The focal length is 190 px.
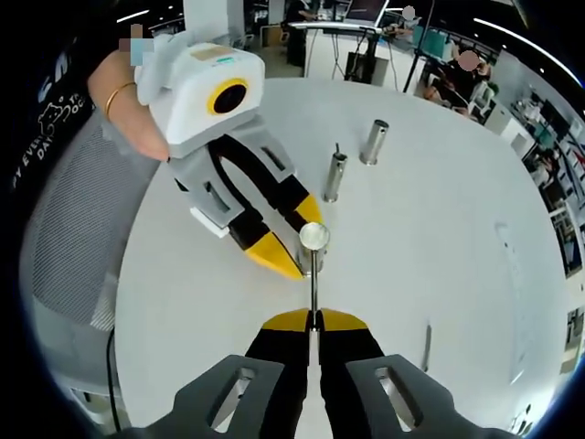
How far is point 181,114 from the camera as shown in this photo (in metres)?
0.076

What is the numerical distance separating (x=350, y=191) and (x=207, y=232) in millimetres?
171

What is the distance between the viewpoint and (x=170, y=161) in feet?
0.359

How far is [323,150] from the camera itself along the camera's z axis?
25.9cm

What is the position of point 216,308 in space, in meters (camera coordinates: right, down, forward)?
(-0.082, 0.079, 0.155)

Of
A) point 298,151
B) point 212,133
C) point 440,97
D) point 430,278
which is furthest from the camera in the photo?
point 440,97

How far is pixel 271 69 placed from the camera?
2274 mm

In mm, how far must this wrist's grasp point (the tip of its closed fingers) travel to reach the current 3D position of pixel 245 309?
67

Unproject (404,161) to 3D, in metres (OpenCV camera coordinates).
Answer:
(0.155, -0.096, 0.260)

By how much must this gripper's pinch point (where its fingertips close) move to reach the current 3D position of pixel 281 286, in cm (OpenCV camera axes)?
(-2.4, -0.5, 4.4)

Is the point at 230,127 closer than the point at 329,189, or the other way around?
the point at 230,127

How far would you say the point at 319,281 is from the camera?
174mm

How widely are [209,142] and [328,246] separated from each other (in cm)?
14.3

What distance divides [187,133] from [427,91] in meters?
2.260

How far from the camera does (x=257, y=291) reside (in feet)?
0.547

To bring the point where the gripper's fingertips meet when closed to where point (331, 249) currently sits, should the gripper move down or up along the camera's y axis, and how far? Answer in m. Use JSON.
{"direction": "up", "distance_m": 0.037}

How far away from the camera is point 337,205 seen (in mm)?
215

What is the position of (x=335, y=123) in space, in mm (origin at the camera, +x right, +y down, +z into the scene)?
(54, -169, 296)

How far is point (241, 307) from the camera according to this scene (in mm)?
158

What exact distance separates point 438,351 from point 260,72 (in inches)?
11.16

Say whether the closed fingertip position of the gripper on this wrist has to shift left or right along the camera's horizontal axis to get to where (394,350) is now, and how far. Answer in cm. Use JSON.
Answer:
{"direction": "right", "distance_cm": 8.1}

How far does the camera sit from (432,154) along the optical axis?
0.918 feet

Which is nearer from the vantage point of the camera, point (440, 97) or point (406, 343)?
point (406, 343)

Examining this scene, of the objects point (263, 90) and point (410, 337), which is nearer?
point (410, 337)

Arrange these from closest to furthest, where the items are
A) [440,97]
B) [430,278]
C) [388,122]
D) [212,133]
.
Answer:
[212,133] → [430,278] → [388,122] → [440,97]

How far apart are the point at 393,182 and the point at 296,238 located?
15.1 cm

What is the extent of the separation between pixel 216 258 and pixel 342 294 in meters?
0.128
